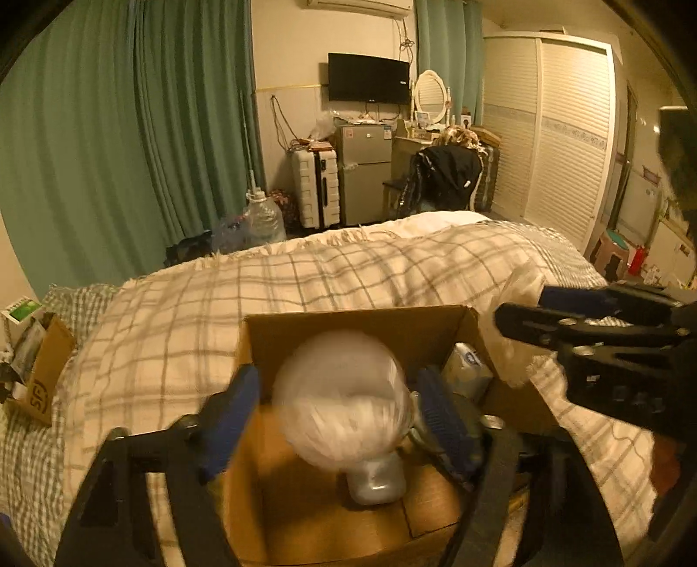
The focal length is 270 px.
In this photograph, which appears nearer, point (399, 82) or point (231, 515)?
point (231, 515)

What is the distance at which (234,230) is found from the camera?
168.2 centimetres

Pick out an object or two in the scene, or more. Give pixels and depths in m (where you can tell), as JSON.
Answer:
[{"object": "jar", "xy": [342, 399]}, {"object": "white pack", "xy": [468, 361], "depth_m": 0.218}, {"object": "small white case", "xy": [377, 484], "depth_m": 0.174}, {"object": "box", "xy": [348, 322], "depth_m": 0.225}]

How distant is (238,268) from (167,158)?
6.382ft

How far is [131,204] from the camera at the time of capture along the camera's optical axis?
1248 millimetres

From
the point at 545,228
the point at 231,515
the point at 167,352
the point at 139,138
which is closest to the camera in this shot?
the point at 231,515

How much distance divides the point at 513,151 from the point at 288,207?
7.156 ft

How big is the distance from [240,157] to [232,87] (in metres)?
0.620

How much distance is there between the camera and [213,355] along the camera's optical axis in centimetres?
26.6

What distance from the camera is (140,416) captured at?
0.636 ft

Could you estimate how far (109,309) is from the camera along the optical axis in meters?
0.360

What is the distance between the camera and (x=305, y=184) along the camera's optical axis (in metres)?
1.712

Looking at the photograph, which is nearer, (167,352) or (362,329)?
(362,329)

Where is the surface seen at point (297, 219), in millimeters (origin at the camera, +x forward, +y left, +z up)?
(1981, 312, 602)

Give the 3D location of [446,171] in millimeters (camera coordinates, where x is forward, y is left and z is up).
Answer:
(1189, -556, 648)

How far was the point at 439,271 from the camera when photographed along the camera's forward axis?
0.364 metres

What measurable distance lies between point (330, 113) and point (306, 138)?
0.290m

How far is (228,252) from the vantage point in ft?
5.487
